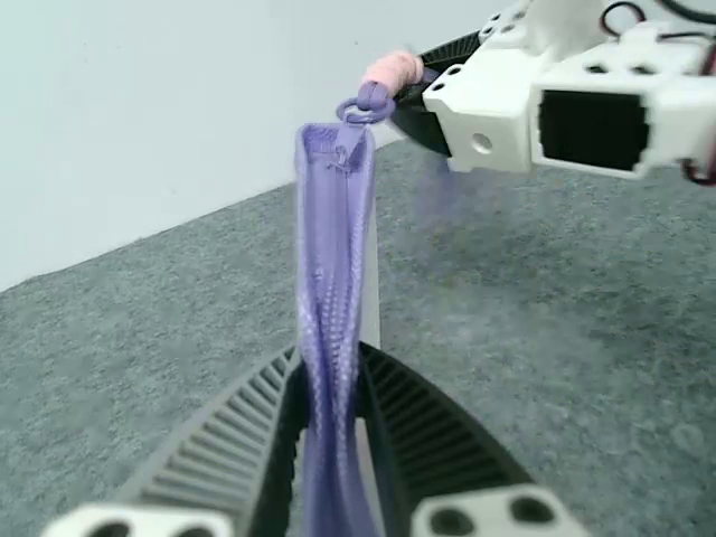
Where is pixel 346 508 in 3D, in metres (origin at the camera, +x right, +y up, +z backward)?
(-0.002, -0.054, -0.114)

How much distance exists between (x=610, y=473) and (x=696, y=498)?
4.3 cm

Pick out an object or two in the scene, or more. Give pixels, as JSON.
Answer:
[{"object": "purple ring", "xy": [360, 109]}]

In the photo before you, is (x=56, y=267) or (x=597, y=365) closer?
(x=597, y=365)

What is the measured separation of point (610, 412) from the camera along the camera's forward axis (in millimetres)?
316

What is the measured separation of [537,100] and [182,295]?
36.2 centimetres

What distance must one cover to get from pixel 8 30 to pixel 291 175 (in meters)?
0.283

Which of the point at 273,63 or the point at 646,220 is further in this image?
the point at 273,63

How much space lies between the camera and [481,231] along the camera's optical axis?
0.474 metres

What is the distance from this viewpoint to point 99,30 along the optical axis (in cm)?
42.3

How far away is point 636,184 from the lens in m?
0.500

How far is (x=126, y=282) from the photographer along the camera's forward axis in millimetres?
477

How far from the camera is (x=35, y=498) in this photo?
31.6 centimetres

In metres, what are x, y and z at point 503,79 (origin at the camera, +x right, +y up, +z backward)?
(0.057, 0.073, -0.194)

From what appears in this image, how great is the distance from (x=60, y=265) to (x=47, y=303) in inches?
2.03

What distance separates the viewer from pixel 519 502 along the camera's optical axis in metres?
0.074

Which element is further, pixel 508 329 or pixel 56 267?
pixel 56 267

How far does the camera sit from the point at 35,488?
0.322 metres
